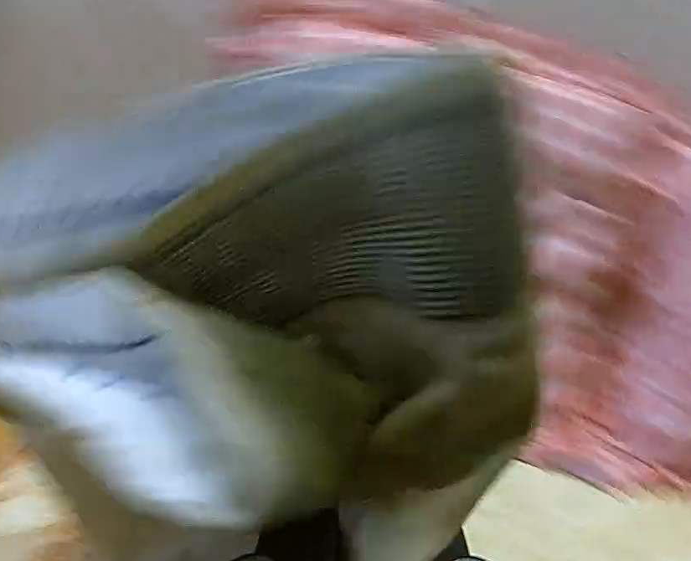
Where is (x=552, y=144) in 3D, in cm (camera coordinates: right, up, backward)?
(21.0, 14.6, -49.0)

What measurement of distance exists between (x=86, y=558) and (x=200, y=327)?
226 mm

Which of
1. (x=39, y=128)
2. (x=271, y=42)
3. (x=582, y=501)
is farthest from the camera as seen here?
(x=39, y=128)

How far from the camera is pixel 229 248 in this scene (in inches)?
3.18

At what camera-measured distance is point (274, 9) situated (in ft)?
1.753

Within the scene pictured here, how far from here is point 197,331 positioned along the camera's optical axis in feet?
0.266

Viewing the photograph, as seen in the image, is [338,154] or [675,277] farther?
[675,277]

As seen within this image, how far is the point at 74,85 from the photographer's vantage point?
1.908 feet

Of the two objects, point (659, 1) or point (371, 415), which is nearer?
point (371, 415)

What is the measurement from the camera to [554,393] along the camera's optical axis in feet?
1.563

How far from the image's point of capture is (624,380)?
510 mm

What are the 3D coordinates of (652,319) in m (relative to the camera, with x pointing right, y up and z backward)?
(0.349, -0.035, -0.510)

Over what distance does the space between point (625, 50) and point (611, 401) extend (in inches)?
17.17

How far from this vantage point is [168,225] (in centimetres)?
8.0

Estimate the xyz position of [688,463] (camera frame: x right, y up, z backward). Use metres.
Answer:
(0.382, -0.191, -0.450)

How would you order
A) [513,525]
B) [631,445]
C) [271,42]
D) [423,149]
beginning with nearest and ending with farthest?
1. [423,149]
2. [513,525]
3. [631,445]
4. [271,42]

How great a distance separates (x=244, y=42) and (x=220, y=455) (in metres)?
0.564

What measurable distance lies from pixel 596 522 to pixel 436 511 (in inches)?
14.66

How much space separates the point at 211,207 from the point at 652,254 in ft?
1.931

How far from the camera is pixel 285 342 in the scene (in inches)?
3.33

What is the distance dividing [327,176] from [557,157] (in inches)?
18.94

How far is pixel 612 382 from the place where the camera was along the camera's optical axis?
0.519m

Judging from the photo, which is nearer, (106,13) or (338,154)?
(338,154)
